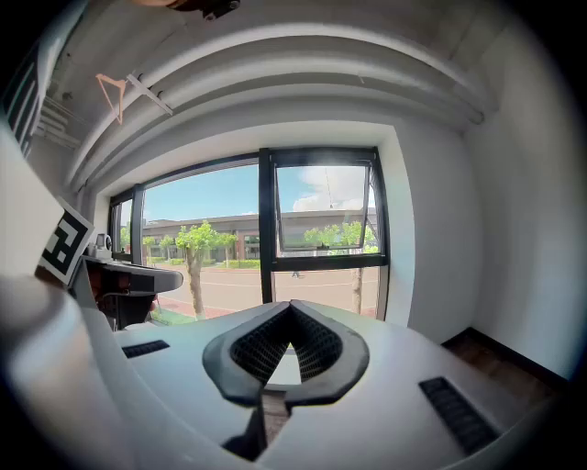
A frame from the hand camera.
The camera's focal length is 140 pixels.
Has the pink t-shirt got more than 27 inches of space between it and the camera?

This photo doesn't show any pink t-shirt.

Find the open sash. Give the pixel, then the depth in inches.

x=326, y=207, 46 inches

